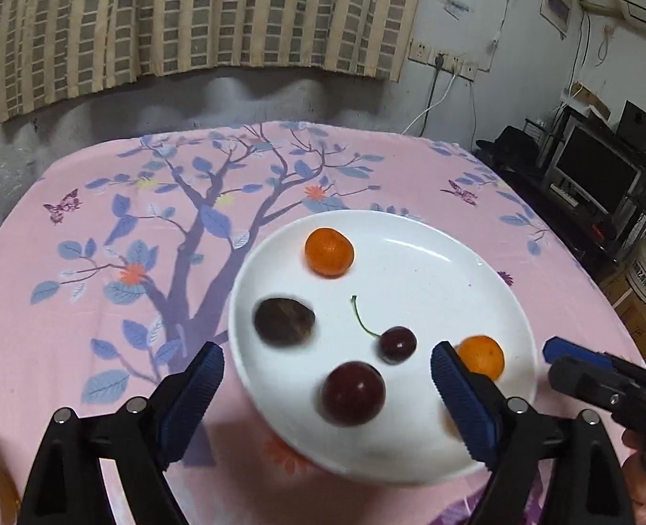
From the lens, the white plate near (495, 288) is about 25.7 centimetres away.
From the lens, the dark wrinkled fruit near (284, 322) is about 18.5 centimetres away.
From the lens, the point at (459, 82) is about 92.7 centimetres away.
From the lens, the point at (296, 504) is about 12.7 centimetres away.
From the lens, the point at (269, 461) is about 14.4 centimetres away.
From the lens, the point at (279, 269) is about 24.3 centimetres away.
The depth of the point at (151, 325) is 19.8 centimetres.
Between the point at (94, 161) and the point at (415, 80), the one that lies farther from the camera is the point at (415, 80).
